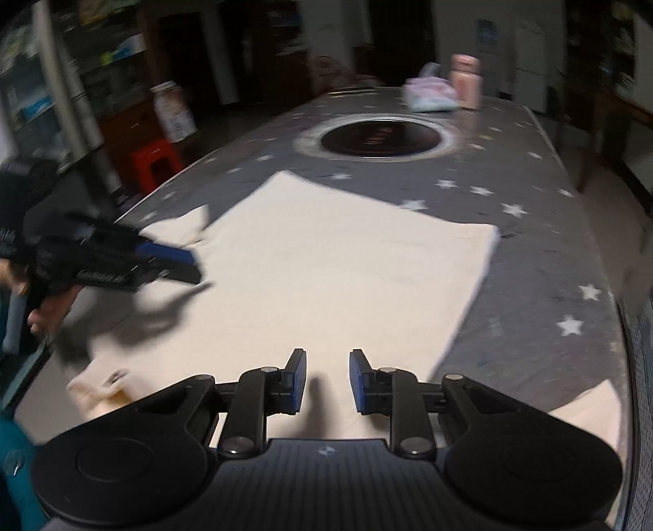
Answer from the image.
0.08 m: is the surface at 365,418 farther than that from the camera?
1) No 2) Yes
2
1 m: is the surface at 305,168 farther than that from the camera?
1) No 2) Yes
1
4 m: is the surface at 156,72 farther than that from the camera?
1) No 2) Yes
1
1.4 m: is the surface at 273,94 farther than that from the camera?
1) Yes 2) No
1
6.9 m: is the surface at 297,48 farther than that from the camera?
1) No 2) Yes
1
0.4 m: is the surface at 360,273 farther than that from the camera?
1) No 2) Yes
1
